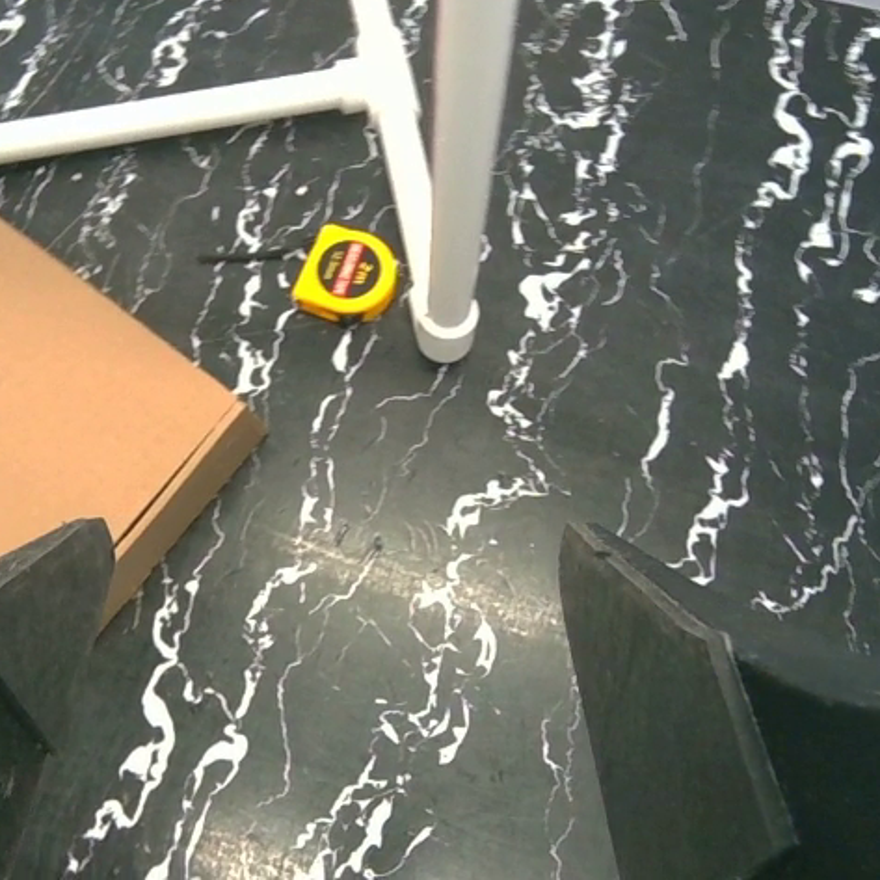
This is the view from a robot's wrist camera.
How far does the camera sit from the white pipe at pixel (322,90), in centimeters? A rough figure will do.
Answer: 54cm.
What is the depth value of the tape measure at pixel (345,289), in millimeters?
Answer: Close to 495mm.
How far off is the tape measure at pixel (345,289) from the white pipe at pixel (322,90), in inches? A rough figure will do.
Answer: About 6in apart.
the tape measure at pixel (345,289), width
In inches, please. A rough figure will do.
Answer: I'd say 2in.
